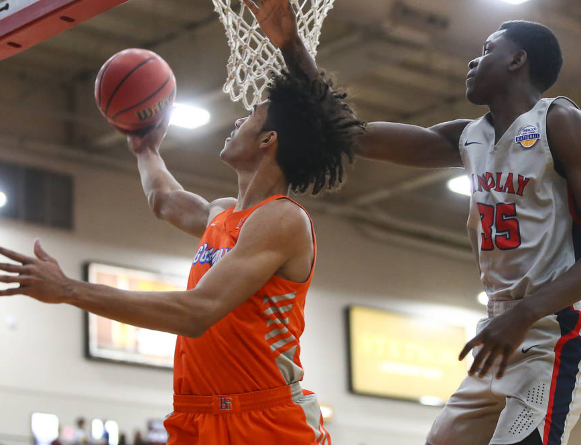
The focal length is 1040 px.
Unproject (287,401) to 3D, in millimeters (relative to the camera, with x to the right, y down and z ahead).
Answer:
(-8, 532, 3116)

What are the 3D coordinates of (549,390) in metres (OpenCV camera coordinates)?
(0.74, 0.48, 2.98)

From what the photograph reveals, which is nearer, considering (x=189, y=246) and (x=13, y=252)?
(x=13, y=252)

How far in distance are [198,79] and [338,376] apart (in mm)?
6222

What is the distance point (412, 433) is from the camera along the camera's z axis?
57.8 feet

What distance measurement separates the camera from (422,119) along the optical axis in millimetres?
15413

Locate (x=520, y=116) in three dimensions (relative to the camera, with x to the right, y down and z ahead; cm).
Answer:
(71, -33, 323)

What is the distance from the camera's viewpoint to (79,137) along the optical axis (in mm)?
15113

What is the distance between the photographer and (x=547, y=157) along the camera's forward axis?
3.11 metres

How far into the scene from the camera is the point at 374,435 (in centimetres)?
1699

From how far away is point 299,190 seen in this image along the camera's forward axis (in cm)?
347

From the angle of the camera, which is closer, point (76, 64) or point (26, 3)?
point (26, 3)

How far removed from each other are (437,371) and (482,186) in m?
15.1

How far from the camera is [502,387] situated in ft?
10.0

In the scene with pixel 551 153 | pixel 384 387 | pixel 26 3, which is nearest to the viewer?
pixel 551 153

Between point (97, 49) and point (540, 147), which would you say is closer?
point (540, 147)

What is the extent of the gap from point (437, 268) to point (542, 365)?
16.3 metres

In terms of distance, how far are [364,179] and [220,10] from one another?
12915 millimetres

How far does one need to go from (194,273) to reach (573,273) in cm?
115

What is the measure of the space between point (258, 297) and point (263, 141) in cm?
54

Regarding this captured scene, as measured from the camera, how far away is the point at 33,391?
13.7 m

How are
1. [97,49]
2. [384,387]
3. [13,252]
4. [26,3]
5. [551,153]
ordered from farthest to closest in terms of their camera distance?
1. [384,387]
2. [97,49]
3. [26,3]
4. [551,153]
5. [13,252]

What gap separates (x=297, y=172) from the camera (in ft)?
11.0
